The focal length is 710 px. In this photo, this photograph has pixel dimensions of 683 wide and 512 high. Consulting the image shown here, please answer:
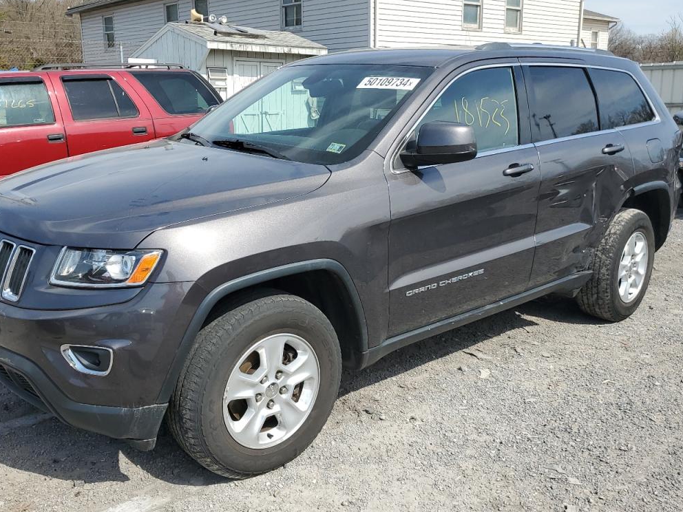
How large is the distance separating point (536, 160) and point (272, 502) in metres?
2.45

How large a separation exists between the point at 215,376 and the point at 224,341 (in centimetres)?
15

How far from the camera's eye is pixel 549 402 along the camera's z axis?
157 inches

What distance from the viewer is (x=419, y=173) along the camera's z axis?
11.6ft

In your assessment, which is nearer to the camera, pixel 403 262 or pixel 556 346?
pixel 403 262

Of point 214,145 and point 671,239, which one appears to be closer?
point 214,145

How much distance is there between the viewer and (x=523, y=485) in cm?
316

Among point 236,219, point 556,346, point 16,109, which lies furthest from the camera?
point 16,109

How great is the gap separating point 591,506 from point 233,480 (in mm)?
1555

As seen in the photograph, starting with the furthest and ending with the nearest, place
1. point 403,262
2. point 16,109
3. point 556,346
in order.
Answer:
point 16,109 → point 556,346 → point 403,262

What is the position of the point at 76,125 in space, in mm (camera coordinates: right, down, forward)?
(-2901, -1425, 7636)

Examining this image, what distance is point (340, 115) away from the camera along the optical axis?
3772 mm

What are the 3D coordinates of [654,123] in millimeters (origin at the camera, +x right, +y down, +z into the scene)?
(2309, -977, 5319)

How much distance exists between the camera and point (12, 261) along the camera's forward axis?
2.87m

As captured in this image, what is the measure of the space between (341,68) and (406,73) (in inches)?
19.2

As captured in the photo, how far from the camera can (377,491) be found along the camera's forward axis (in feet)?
10.2

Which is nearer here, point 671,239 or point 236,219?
point 236,219

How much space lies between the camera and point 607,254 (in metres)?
4.83

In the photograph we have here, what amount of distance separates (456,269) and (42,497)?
89.7 inches

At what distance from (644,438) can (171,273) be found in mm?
2512

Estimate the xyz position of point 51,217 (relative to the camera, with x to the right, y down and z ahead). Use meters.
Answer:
(-1.19, -0.16, 2.86)

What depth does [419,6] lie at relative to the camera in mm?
20094

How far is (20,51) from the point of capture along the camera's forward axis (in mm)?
27937
